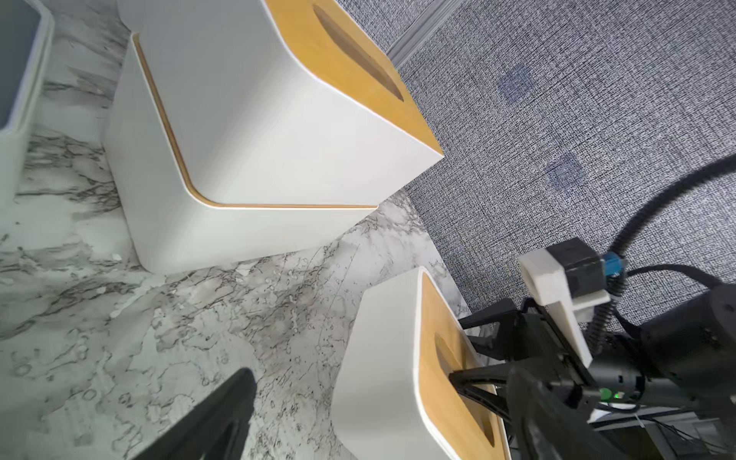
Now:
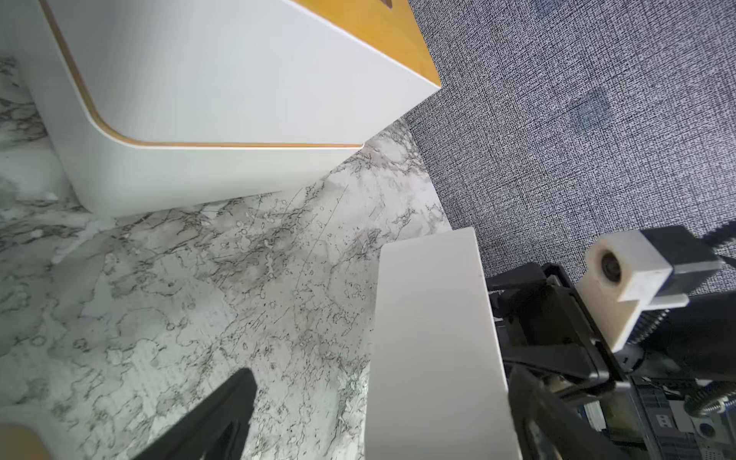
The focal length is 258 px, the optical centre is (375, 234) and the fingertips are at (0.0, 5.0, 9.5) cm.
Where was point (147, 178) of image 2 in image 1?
[206, 235]
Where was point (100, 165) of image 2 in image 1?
[175, 225]
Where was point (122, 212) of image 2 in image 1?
[173, 270]
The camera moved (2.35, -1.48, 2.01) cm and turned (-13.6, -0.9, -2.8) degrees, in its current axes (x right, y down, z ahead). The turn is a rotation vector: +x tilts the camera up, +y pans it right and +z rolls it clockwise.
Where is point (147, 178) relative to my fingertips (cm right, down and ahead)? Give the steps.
Match in image 1: (206, 235)
Lens distortion: small
With the camera's turn undone = (206, 235) rotated by (13.6, 0.9, 2.8) degrees = (208, 164)
Parallax in x = 208 - 147 = 61 px
Pixels from centre = 208 - 375 = -167 px
Depth = (focal length * move right - pixels from centre * move ahead) / parallax = (258 * 2.35 - (-167) * 2.01) / 61 = (606.3 - (-335.67)) / 61 = 941.97 / 61 = 15.4 cm
Right of the camera: about -13.8 cm
Down from the camera: about -3.2 cm
From the fingertips = (right, down, depth) - fingertips = (-13.8, -3.2, 15.4) - (0.0, 5.0, 9.5) = (-13.8, -8.2, 5.9) cm
Between the fingers? no
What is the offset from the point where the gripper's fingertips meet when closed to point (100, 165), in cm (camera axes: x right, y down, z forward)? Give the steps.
Match in image 1: (175, 225)
Lens distortion: small
With the camera's turn undone = (175, 225) rotated by (13.6, 0.9, 2.8) degrees = (175, 152)
Parallax in x = 175 - 100 = 75 px
Pixels from centre = 175 - 375 = -200 px
Depth = (focal length * move right - pixels from centre * move ahead) / parallax = (258 * 2.35 - (-200) * 2.01) / 75 = (606.3 - (-402)) / 75 = 1008.3 / 75 = 13.4 cm
Right of the camera: about -14.4 cm
Down from the camera: about -3.4 cm
From the fingertips = (right, down, depth) - fingertips = (-14.4, -3.4, 13.4) - (0.0, 5.0, 9.5) = (-14.4, -8.4, 3.9) cm
Between the fingers? no
